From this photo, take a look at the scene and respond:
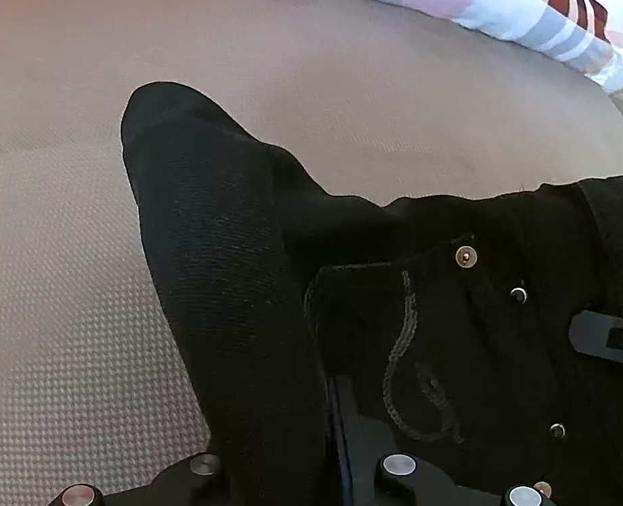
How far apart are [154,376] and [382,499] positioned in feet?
0.392

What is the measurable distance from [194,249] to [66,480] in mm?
120

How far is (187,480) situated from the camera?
0.232ft

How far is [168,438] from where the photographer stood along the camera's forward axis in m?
0.148

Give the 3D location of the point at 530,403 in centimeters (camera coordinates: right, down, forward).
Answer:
(8.7, 5.8, 13.9)

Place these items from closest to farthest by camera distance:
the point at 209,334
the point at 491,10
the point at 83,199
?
the point at 209,334, the point at 83,199, the point at 491,10

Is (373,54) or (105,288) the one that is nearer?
(105,288)

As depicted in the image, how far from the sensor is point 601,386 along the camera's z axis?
0.136 metres

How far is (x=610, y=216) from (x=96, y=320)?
9.42 inches

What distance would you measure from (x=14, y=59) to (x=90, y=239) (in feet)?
0.603

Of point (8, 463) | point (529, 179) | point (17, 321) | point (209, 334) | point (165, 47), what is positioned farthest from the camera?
point (529, 179)

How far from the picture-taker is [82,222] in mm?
183

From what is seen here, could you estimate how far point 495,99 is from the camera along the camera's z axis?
36.8 centimetres

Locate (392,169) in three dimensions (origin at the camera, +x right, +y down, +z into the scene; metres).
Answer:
(0.053, -0.054, 0.264)

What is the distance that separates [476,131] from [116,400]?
0.324 meters

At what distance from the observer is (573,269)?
156mm

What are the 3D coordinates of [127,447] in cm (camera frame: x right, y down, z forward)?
(-7.4, 7.7, 14.1)

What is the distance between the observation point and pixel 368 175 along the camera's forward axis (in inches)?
10.01

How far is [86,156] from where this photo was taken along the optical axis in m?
0.203

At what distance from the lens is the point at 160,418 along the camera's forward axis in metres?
0.151

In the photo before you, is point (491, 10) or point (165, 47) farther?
point (491, 10)

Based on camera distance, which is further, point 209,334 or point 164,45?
point 164,45

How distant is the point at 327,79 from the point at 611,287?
0.781 ft
